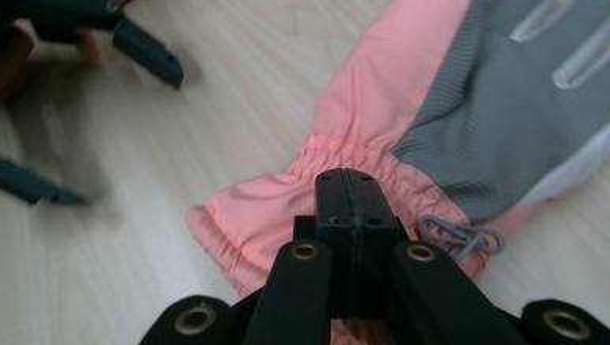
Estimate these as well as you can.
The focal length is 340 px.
Prompt: For this image, is the point at x=119, y=218 less than 11in away from the camera?
Response: yes

Prompt: closest to cam between the point at x=22, y=162 and the point at x=29, y=21?
Response: Looks like the point at x=29, y=21.

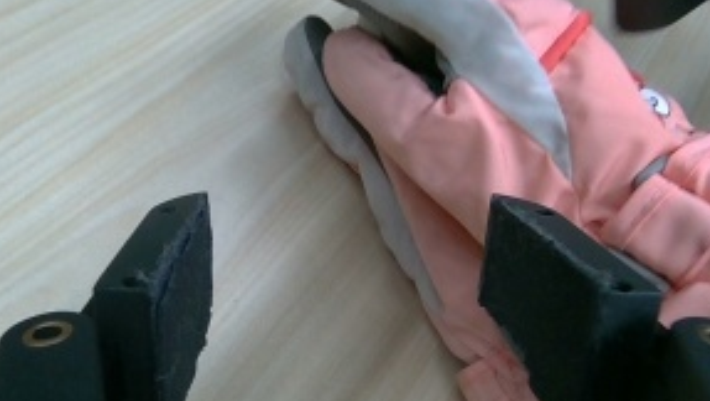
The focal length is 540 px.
Prompt: For this image, is the point at x=498, y=102 less than 3.4in away from the camera?
Response: no

Prompt: closest to cam between the point at x=124, y=389 and the point at x=382, y=70?
Response: Looks like the point at x=124, y=389.

